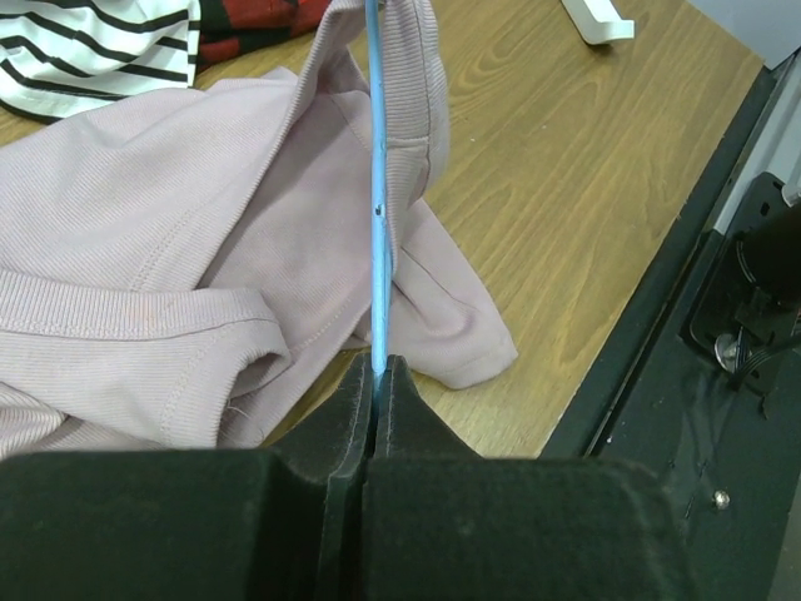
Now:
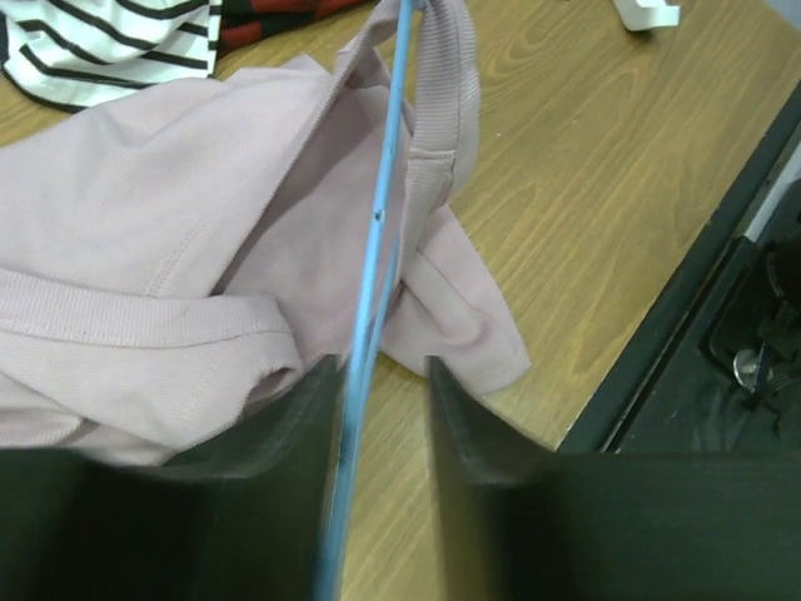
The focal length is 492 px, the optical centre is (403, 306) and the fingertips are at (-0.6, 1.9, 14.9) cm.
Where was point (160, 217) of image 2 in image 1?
[143, 214]
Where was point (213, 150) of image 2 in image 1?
[194, 151]
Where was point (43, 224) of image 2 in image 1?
[23, 224]
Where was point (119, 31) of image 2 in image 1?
[100, 44]
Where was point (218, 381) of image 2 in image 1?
[204, 368]
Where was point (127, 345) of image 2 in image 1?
[110, 338]
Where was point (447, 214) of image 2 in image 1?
[426, 211]
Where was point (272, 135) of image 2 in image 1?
[251, 135]
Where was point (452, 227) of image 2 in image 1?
[432, 224]
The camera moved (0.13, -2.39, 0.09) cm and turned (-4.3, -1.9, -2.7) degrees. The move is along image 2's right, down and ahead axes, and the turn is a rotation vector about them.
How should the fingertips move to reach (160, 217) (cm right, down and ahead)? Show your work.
In image 1: (143, 214)
Lens distortion: small
With the camera's turn undone = (143, 214) rotated by (4.3, 1.9, 2.7) degrees = (165, 165)
Shift in y = 165 - 217 = -52 px
Pixels from centre = 165 - 306 = -141 px
Depth = (focal length * move down - pixels from centre * move ahead) / shift = (492 * (-2.39) - (-141) * 0.09) / (-52) = (-1175.88 - (-12.69)) / (-52) = -1163.19 / (-52) = 22.4 cm
Right of the camera = (x - centre x) * depth / focal length = (160 - 403) * 22.4 / 492 = -11.1 cm
Down from the camera = (y - centre y) * depth / focal length = (217 - 306) * 22.4 / 492 = -4.1 cm
From the fingertips = (right, down, depth) - fingertips = (-11.1, -4.1, 22.4) - (-0.6, 1.9, 14.9) = (-10.5, -6.0, 7.5) cm
If I closed now, would that point be between the fingertips? no
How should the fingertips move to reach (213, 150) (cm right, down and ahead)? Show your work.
In image 1: (194, 151)
Lens distortion: small
With the camera's turn undone = (194, 151) rotated by (4.3, 1.9, 2.7) degrees = (216, 102)
Shift in y = 102 - 150 = -48 px
Pixels from centre = 102 - 306 = -204 px
Depth = (focal length * move down - pixels from centre * move ahead) / shift = (492 * (-2.39) - (-204) * 0.09) / (-48) = (-1175.88 - (-18.36)) / (-48) = -1157.52 / (-48) = 24.1 cm
Right of the camera: about -9.5 cm
Down from the camera: about -7.7 cm
From the fingertips = (right, down, depth) - fingertips = (-9.5, -7.7, 24.1) - (-0.6, 1.9, 14.9) = (-8.9, -9.6, 9.2) cm
If I closed now, would that point be between the fingertips? no
